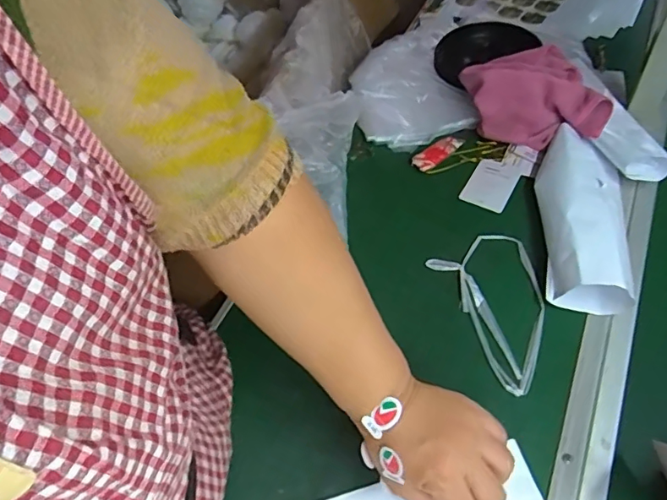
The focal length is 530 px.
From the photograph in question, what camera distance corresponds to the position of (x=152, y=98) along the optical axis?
0.840ft

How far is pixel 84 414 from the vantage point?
8.37 inches

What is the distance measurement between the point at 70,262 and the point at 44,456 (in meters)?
0.08

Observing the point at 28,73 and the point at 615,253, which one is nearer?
the point at 28,73

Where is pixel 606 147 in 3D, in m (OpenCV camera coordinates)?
(0.298, -0.112, 0.560)

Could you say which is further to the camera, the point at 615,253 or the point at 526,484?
the point at 615,253

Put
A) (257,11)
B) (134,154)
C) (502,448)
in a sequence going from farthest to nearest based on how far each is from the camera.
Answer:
(257,11) > (502,448) > (134,154)

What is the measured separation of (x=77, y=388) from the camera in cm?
21.4

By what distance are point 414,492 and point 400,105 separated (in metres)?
0.47

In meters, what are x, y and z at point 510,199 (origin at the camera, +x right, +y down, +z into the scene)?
(0.199, -0.057, 0.581)

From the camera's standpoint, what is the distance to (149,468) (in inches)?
9.68

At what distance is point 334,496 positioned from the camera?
42.2 centimetres

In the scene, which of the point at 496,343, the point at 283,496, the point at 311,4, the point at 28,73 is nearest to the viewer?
the point at 28,73

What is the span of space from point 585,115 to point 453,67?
0.20 m

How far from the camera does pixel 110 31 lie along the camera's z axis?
232 millimetres

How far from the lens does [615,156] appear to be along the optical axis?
21.51 inches

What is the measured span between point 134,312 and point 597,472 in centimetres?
36.1

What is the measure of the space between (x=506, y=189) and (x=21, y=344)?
1.658 feet

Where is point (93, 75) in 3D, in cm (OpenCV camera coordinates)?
(-10.3, -7.6, 23.2)

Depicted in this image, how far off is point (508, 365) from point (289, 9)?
0.88m

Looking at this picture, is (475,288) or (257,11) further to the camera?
(257,11)

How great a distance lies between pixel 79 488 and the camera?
20.5 cm

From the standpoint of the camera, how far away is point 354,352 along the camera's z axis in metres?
0.37
